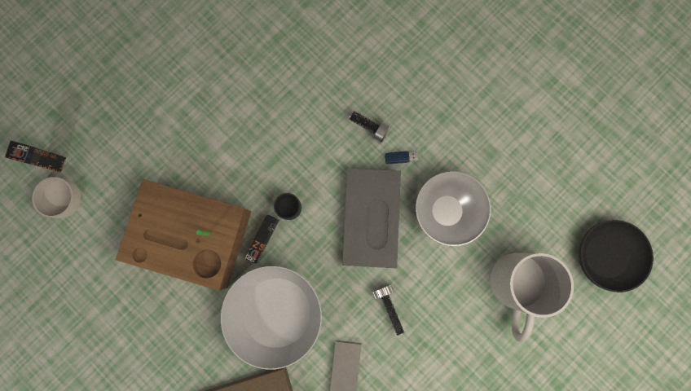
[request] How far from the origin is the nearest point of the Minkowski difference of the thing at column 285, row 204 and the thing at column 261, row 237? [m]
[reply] Approximately 0.004m
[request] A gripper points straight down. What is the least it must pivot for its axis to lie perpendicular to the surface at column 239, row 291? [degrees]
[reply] Approximately 69 degrees
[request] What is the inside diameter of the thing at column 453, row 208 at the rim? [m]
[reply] Approximately 0.095m
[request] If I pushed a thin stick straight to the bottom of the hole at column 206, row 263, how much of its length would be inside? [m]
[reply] Approximately 0.015m
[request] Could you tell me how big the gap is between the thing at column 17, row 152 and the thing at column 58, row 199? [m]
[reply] Approximately 0.009m
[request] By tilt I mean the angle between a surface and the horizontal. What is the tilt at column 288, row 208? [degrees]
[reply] Approximately 0 degrees
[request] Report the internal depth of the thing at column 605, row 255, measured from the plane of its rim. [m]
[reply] Approximately 0.024m
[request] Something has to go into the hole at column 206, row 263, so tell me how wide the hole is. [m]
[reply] Approximately 0.036m
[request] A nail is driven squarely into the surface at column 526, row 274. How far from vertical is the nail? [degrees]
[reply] Approximately 0 degrees
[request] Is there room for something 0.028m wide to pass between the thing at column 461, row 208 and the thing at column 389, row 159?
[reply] Yes
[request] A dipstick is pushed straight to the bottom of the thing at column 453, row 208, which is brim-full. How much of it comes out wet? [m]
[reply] Approximately 0.039m
